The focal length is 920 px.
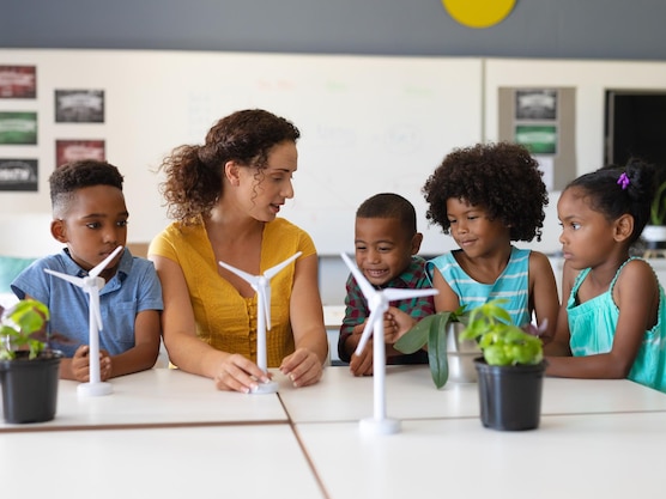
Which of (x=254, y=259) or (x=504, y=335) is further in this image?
(x=254, y=259)

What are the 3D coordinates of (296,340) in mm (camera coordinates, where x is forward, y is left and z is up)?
(2130, 84, -210)

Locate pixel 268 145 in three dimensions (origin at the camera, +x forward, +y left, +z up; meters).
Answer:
(2.18, 0.15, 0.25)

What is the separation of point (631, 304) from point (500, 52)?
3.60 metres

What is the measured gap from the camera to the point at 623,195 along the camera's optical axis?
208 centimetres

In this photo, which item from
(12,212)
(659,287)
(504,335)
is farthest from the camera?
(12,212)

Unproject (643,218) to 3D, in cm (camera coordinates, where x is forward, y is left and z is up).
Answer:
(210, -71, 7)

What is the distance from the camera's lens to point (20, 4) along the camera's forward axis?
4.88 meters

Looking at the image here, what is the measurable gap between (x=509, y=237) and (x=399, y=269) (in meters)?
0.29

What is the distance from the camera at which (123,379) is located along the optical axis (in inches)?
70.3

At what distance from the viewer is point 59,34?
16.1 feet

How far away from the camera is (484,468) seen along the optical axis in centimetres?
115

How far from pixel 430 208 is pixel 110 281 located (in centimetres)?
87

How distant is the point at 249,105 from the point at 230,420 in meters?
3.75

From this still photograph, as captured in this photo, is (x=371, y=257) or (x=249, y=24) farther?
(x=249, y=24)

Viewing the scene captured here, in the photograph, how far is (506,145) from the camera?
8.00 ft

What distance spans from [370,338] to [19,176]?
3.41 metres

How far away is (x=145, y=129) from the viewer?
4925 mm

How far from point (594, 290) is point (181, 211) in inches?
38.6

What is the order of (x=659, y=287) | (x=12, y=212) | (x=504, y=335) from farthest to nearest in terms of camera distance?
(x=12, y=212) → (x=659, y=287) → (x=504, y=335)

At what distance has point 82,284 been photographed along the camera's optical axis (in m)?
1.63

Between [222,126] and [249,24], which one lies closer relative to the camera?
[222,126]

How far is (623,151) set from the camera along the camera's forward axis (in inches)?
208
